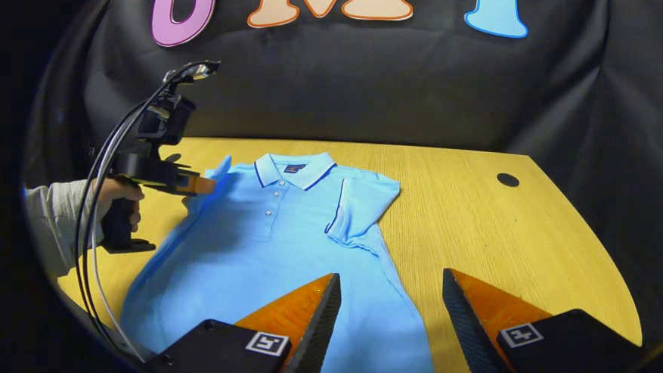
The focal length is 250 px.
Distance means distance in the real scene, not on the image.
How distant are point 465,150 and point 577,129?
433 millimetres

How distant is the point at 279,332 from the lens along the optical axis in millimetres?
85

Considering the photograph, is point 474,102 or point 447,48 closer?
point 447,48

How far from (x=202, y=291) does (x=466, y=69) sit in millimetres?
668

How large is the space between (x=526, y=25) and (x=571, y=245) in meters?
0.564

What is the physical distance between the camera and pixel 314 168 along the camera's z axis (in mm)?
471

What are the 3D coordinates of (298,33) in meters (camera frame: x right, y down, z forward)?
(-0.090, -0.355, 0.412)

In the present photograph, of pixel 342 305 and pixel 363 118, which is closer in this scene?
pixel 342 305

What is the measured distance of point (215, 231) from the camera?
351 millimetres

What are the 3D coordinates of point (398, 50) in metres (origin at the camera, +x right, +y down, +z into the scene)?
(0.122, -0.319, 0.412)

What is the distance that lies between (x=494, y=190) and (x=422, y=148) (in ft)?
0.705

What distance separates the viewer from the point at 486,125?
0.500m

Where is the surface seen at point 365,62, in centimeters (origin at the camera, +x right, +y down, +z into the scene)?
(5.9, -29.3, 44.2)

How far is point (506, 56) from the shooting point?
0.367 m

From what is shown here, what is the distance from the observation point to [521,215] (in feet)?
1.098

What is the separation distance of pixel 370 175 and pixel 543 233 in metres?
0.346

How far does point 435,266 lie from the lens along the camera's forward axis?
0.284 m

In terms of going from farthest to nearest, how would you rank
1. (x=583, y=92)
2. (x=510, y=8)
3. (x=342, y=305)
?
(x=583, y=92), (x=510, y=8), (x=342, y=305)

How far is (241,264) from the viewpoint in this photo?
0.996 ft

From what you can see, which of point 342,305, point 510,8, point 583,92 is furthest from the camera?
point 583,92

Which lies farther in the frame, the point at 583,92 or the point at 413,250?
the point at 583,92

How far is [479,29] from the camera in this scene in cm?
34.1

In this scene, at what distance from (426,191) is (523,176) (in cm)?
26.6
